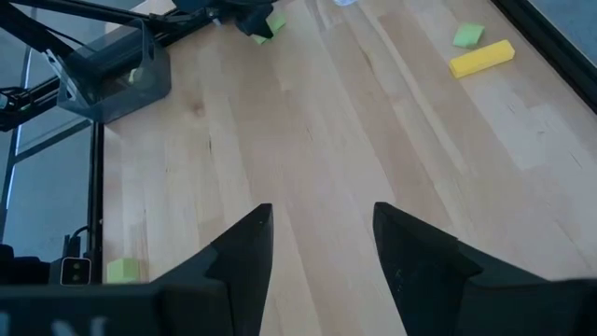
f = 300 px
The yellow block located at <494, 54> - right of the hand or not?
yes
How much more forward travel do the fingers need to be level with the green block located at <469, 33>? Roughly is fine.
Still 0.36 m.
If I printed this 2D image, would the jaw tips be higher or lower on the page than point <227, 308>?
The jaw tips are higher in the 2D image.
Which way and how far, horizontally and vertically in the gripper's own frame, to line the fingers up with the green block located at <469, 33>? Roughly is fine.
Move the gripper 0.23 m right and 0.08 m up.
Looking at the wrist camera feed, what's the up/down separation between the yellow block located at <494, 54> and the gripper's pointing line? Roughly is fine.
0.06 m up in the wrist view.
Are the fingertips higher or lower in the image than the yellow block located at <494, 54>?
In the image, the fingertips appear lower than the yellow block located at <494, 54>.
